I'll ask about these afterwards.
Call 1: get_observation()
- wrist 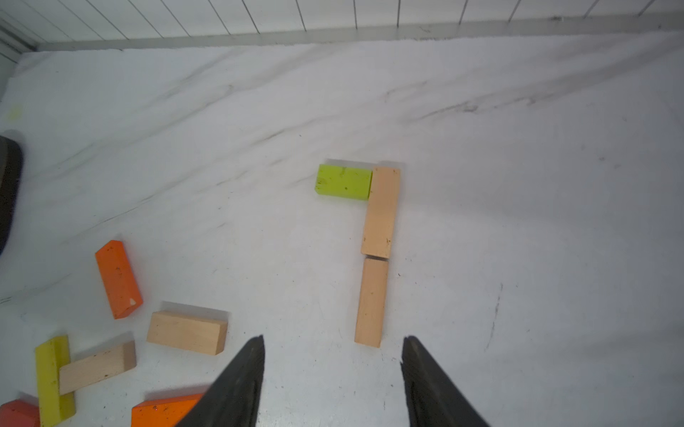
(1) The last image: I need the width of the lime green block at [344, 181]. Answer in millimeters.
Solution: My estimate is 32 mm.
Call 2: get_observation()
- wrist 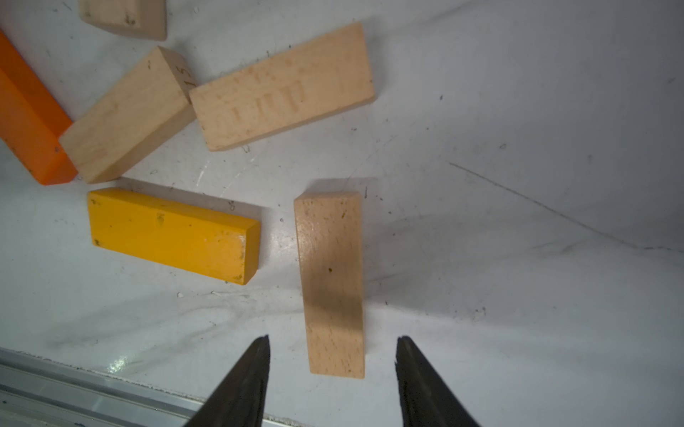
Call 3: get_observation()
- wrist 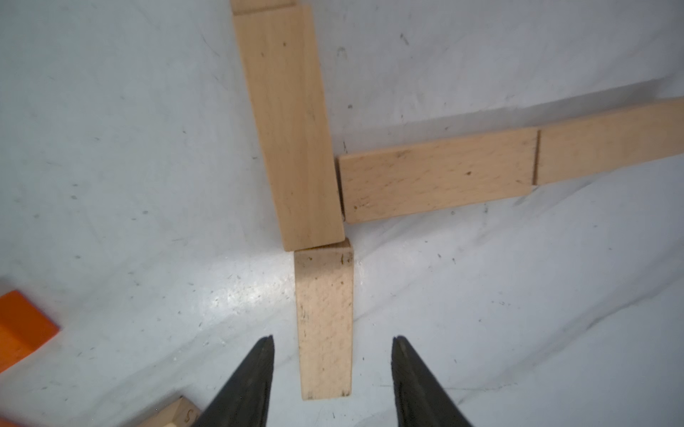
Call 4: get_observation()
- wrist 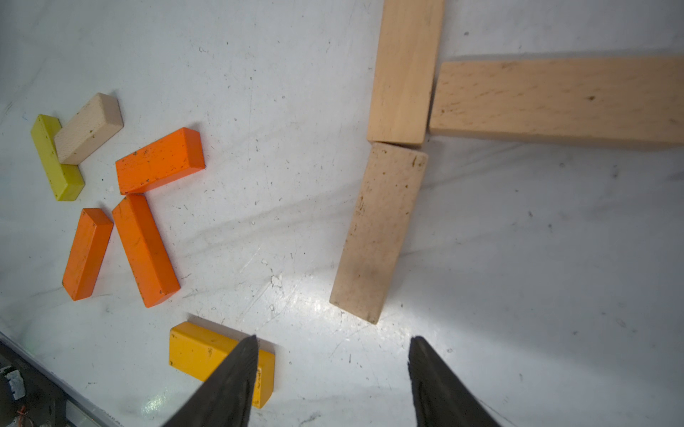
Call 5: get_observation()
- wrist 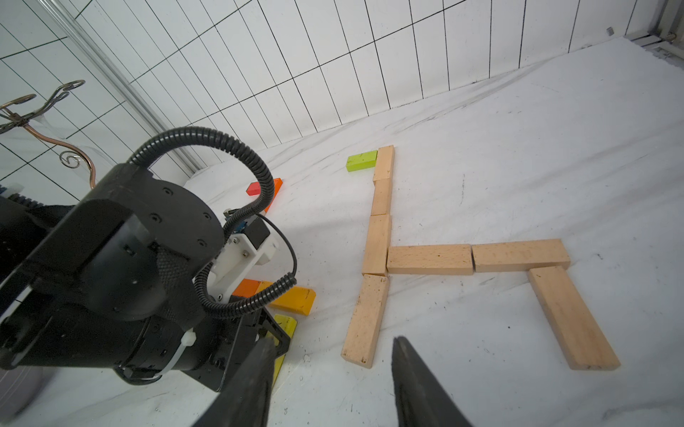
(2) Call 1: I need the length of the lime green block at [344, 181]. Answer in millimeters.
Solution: Around 60 mm long.
